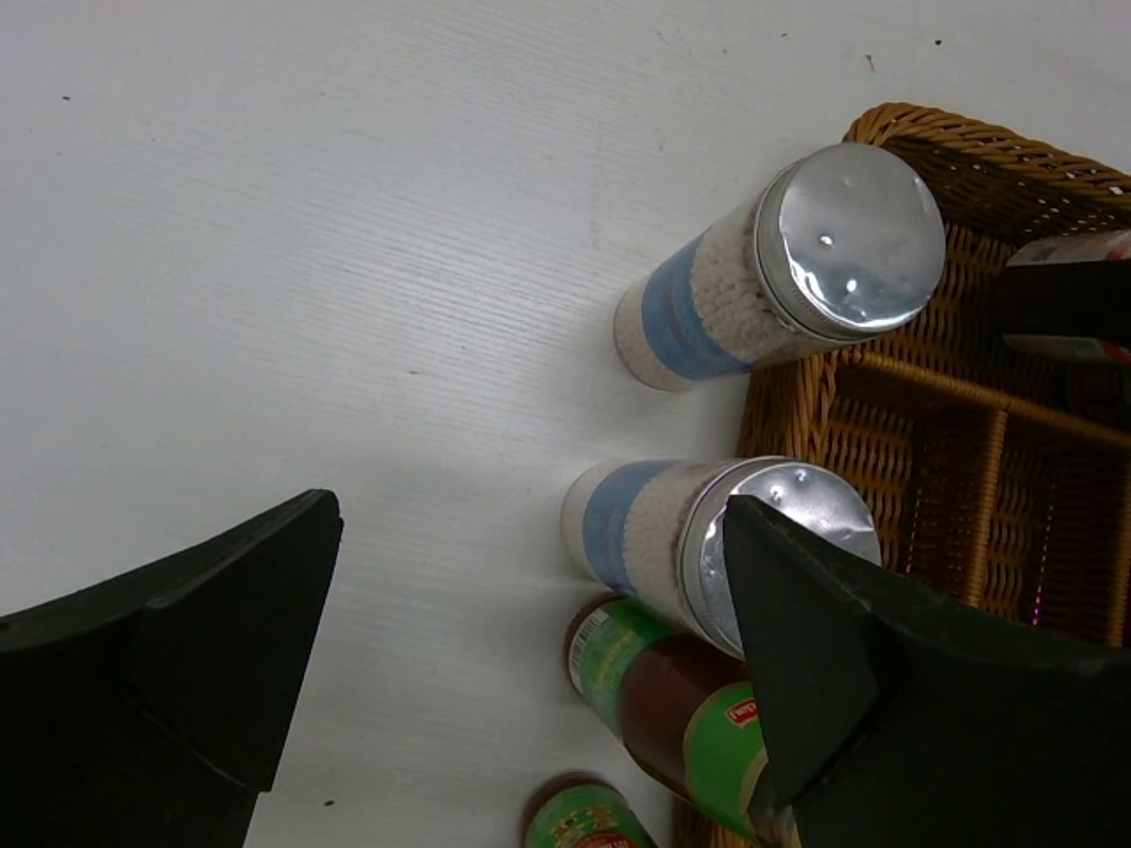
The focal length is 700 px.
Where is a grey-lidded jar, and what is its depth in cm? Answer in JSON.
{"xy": [822, 264], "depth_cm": 19.7}
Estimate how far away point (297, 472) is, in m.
0.301
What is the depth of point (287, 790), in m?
0.293
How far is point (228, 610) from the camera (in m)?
0.103
